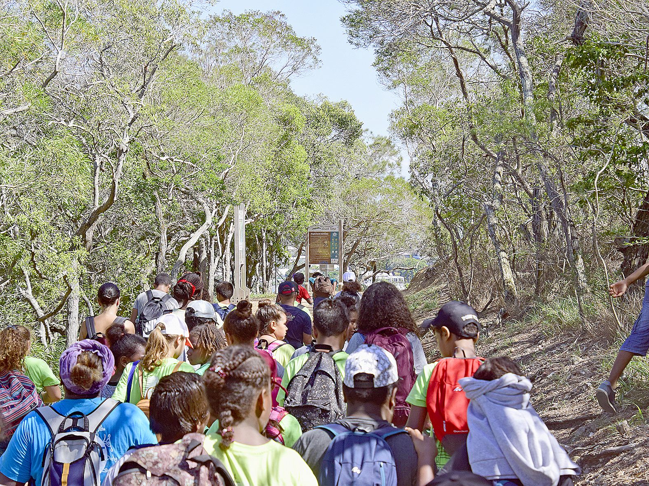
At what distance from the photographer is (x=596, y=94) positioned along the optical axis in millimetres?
7762

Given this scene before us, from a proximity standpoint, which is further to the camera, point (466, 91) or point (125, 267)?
point (125, 267)

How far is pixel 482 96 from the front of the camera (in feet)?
42.8

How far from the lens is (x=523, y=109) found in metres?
9.21

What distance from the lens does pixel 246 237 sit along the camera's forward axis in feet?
111

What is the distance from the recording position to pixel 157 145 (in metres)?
18.4

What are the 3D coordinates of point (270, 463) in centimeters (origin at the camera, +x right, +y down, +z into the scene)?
(-19, 78, 220)

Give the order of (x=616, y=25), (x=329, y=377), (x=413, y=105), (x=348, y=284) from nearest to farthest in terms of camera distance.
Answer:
(x=329, y=377) → (x=616, y=25) → (x=348, y=284) → (x=413, y=105)

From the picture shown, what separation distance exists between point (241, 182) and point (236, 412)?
21172 mm

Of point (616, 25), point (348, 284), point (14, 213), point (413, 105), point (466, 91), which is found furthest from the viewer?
point (413, 105)

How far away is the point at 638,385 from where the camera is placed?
5.65 metres

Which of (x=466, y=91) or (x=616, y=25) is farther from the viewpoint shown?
(x=466, y=91)

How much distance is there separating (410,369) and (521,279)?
9.32 m

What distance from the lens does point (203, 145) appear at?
20.1 m

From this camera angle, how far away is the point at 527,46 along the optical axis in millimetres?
11764

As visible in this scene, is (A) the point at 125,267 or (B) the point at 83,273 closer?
(B) the point at 83,273

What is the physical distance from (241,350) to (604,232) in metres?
6.76

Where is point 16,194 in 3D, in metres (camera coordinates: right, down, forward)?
(-5.84, -0.92, 11.86)

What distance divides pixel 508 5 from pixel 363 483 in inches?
468

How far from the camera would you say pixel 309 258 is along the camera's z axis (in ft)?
60.2

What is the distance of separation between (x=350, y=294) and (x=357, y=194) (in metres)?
28.1

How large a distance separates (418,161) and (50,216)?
364 inches

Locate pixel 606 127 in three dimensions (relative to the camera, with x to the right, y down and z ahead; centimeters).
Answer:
(350, -143, 772)
